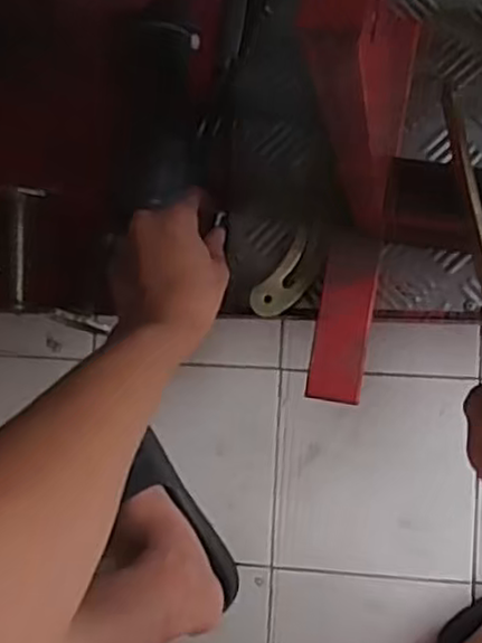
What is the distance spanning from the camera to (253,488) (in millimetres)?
762

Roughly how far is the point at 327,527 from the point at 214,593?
12.7cm

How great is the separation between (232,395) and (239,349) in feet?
0.154

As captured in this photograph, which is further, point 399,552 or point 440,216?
point 399,552

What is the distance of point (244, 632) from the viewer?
753 millimetres

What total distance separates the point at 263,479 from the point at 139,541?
13.7cm

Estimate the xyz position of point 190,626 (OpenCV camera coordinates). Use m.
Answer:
(-0.043, 0.265, 0.662)

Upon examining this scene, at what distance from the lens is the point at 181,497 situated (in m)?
0.758

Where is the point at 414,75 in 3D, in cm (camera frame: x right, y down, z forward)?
(13.3, -18.8, 56.6)

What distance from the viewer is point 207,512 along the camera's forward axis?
0.761 metres

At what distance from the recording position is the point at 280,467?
76.1 cm

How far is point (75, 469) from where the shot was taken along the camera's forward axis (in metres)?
0.343

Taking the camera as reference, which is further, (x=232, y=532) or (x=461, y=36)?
(x=232, y=532)

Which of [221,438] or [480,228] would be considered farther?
[221,438]

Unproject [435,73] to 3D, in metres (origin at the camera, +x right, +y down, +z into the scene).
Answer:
(0.150, -0.191, 0.569)

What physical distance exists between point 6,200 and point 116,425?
30.1cm

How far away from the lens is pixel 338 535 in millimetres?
745

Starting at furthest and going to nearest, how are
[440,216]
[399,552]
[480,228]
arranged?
[399,552] → [440,216] → [480,228]

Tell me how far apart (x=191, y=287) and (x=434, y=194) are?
20.7 cm

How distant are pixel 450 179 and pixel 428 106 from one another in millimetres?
60

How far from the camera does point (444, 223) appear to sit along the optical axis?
1.867 ft

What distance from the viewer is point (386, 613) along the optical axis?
741mm

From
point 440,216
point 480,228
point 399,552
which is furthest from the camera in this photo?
point 399,552
